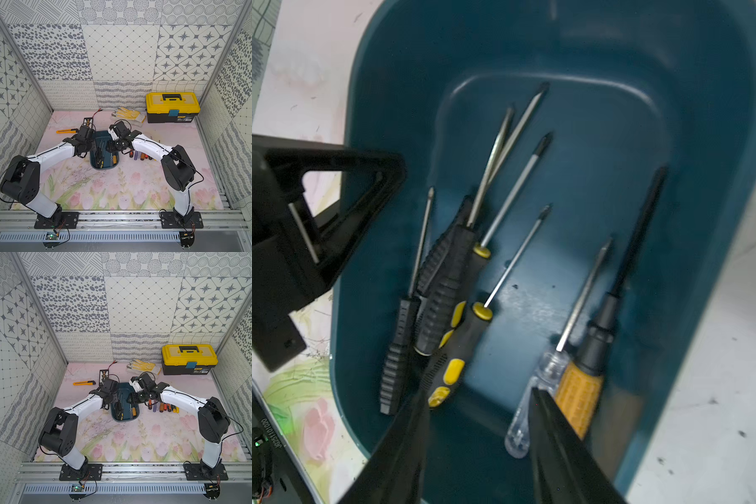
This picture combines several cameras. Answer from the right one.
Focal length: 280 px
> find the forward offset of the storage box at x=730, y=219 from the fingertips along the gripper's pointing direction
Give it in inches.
0.7 inches
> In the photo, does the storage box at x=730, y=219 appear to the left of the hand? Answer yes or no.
no
